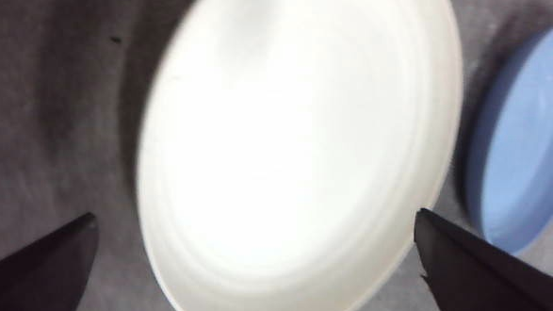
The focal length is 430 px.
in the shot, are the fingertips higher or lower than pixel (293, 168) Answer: lower
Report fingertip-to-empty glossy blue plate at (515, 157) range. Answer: 32.9 cm
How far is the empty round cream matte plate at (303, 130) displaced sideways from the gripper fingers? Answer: 2.3 cm right
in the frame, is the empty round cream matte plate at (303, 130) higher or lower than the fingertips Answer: higher
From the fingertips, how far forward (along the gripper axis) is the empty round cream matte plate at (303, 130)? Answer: 10.4 cm
